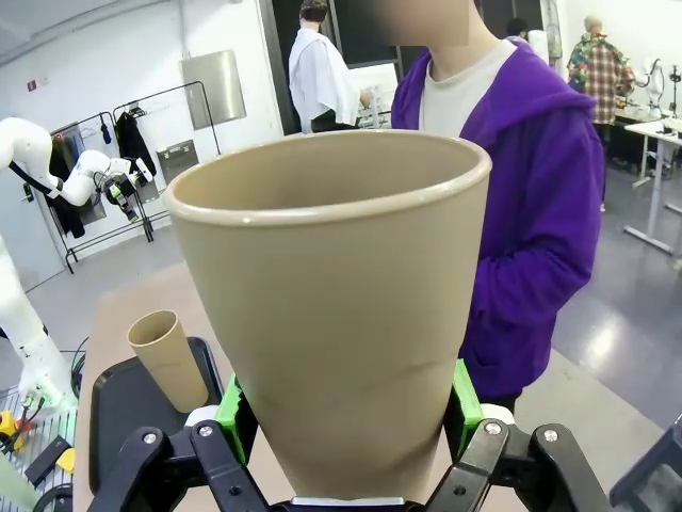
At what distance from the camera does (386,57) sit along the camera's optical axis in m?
4.43

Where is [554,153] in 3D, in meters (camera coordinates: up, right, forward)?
(0.157, 0.286, 0.465)

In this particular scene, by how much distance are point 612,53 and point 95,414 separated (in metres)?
3.65

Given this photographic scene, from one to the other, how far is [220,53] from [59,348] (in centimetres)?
324.1

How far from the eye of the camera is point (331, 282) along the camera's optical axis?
65mm

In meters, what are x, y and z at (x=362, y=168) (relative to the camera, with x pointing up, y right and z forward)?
(0.032, 0.005, 0.124)

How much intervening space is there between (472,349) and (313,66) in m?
1.97

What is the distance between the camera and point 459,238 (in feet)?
0.23

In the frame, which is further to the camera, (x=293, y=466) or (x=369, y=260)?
(x=293, y=466)

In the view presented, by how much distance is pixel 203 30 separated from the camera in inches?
132.96

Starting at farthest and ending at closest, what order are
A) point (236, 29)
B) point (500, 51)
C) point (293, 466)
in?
point (236, 29), point (500, 51), point (293, 466)

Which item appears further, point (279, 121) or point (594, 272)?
point (279, 121)

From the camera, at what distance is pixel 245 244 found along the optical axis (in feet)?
0.21

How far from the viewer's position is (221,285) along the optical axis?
0.07 meters

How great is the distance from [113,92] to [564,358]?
14.221 feet

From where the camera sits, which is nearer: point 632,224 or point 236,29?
point 632,224

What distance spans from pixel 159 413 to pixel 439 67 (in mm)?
753

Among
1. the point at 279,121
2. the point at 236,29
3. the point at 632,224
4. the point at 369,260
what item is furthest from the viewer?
the point at 279,121

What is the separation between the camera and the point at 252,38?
145.02 inches

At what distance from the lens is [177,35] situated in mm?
3264

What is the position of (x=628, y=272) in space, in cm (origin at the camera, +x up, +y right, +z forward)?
(-3.8, 190.2, 213.2)

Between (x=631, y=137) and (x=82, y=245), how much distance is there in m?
6.58

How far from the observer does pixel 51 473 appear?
0.60 m
